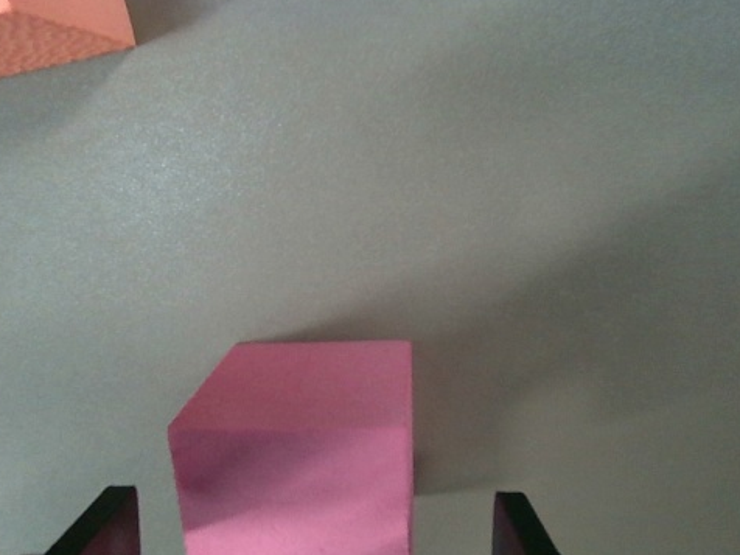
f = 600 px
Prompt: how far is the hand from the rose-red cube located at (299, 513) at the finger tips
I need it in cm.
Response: 1.5

